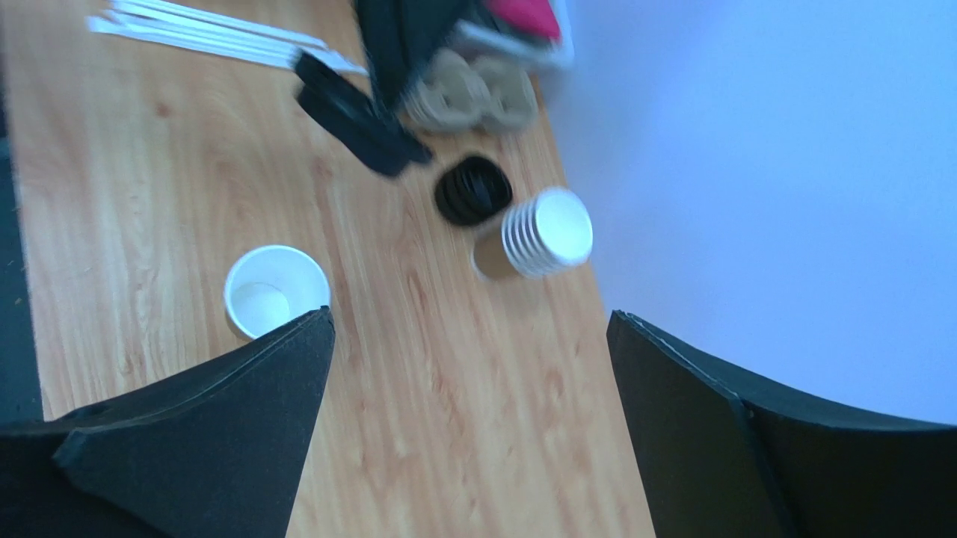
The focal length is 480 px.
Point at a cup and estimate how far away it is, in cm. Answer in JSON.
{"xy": [277, 285], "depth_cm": 42.9}
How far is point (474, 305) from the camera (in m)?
0.64
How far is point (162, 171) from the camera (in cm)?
47.9
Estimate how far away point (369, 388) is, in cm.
53.2
